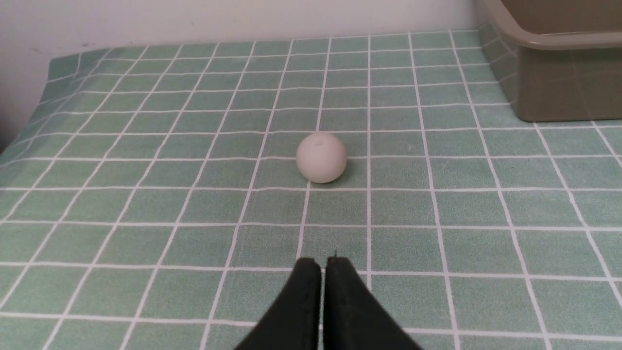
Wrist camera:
Which is the more distant of point column 250, row 91 and point column 342, row 306? Answer: point column 250, row 91
Length of the straight line joining point column 250, row 91 and point column 342, row 306? No need to be exact. Write numbers in words. Answer: five hundred fourteen millimetres
How far is point column 401, row 81 away from point column 206, row 192? No need to be exact. Write numbers in words. Answer: two hundred eighty-one millimetres
Camera distance of point column 352, row 184? No need to be exact. Write numbers in words. Answer: four hundred twenty-nine millimetres
How far are point column 277, row 111 and point column 352, row 184 from each other? No need to be exact. Write numbers in words. Answer: one hundred sixty-one millimetres
